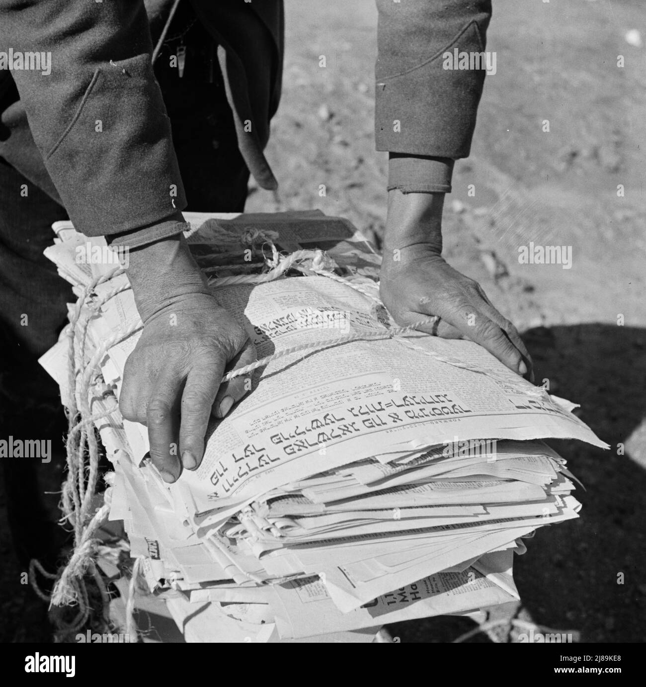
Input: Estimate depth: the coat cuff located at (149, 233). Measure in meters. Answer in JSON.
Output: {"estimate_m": 0.89}
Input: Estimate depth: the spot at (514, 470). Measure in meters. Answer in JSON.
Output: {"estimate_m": 0.87}
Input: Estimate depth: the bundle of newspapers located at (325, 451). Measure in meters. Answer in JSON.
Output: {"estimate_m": 0.82}
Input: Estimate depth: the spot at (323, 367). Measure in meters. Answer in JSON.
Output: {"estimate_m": 0.90}
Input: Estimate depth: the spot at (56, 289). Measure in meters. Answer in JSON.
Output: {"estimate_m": 1.14}
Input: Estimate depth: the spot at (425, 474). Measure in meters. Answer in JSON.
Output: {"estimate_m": 0.84}
